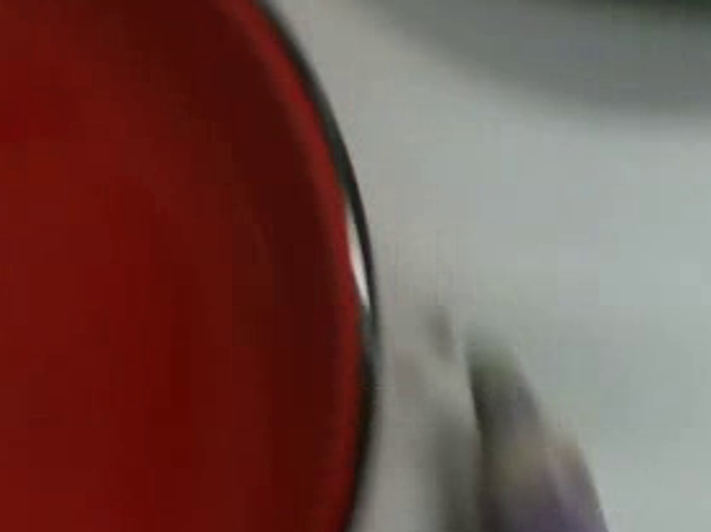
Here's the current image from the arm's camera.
depth from camera for the point at column 528, row 47
In mm, please. Digits only. 341
Checking: how far is the point at column 319, row 304 from my camera right now, in mm? Digits only. 310
Could you estimate how far the point at column 240, row 143 is from the camera, in mm? Digits only. 330
